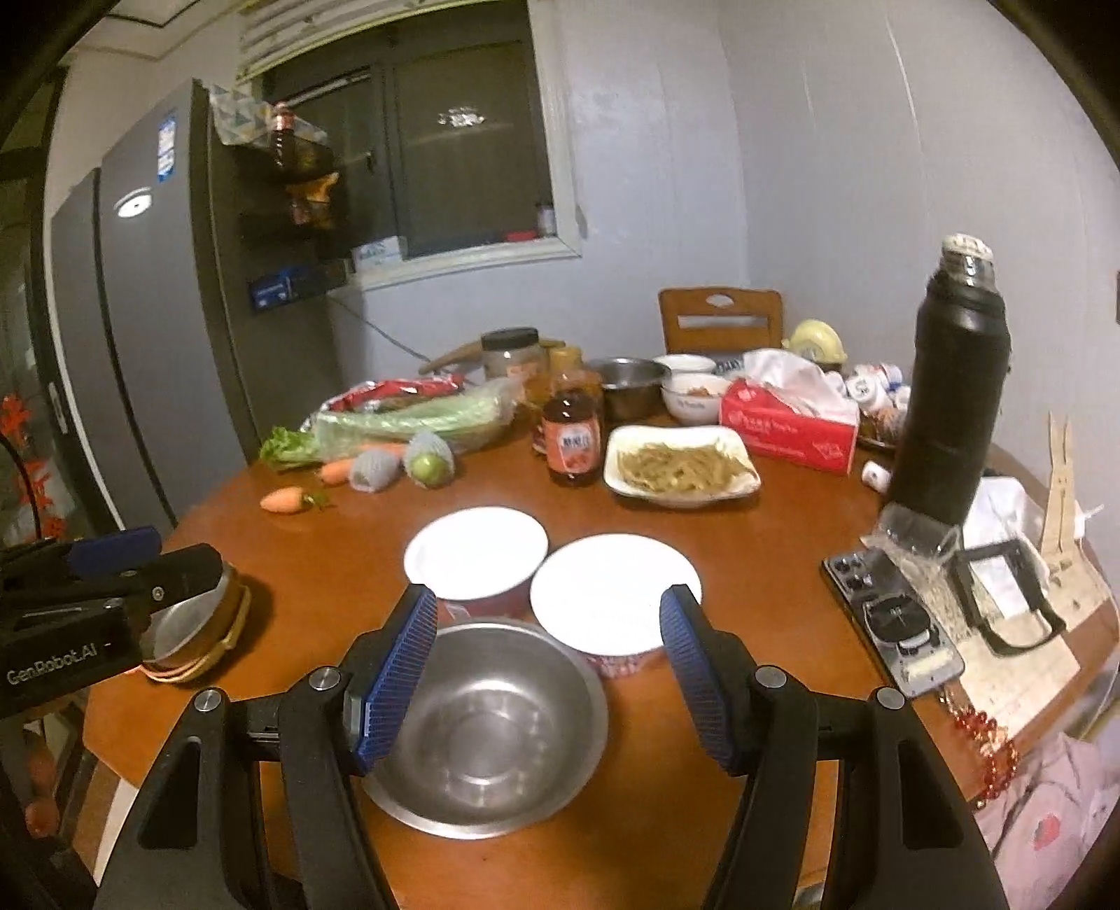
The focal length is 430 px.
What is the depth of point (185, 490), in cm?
95.3
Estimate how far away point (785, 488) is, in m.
0.439
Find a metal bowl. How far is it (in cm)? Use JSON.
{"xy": [503, 731], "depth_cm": 23.5}
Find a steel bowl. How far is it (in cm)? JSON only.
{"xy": [624, 400], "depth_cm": 60.1}
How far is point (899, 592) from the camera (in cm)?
26.2
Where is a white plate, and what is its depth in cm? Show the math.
Pixel: (472, 554)
Edges: (404, 568), (546, 539)
Apparent size = sqrt((546 - 404)**2 + (568 - 539)**2) = 145 px
Physical size ~ 11.1 cm
Distance from the camera = focal length * physical size / apparent size = 430 * 11.1 / 145 = 32.9 cm
